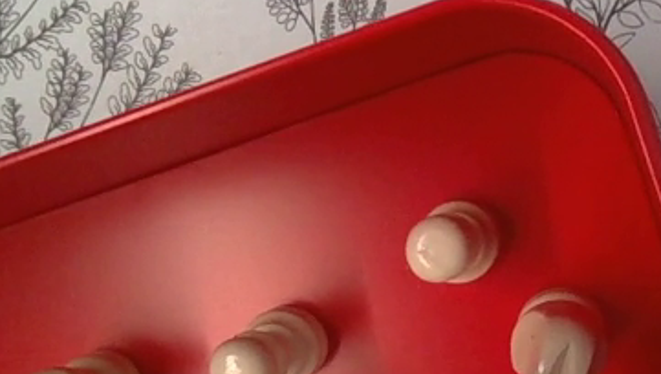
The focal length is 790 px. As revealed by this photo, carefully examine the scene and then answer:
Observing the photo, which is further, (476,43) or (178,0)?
(178,0)

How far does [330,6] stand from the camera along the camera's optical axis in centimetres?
16.7

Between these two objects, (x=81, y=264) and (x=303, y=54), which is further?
(x=81, y=264)

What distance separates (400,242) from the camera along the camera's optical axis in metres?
0.157

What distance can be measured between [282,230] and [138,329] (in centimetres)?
3.8

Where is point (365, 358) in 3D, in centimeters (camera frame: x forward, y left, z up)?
(16.0, -0.8, -3.5)

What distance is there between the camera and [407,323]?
15.7cm

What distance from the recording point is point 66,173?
148 millimetres

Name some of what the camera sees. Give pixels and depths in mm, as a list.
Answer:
- red tray (264, 87): 121 mm

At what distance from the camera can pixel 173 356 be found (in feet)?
0.566

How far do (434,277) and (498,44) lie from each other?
0.142 feet

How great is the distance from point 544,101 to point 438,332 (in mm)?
50

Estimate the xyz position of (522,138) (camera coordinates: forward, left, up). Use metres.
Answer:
(0.149, -0.037, 0.009)

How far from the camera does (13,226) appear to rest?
0.183 m

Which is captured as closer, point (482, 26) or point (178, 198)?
point (482, 26)

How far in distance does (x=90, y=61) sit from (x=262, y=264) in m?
0.059

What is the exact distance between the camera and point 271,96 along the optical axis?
0.129 metres

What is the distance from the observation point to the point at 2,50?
0.189m
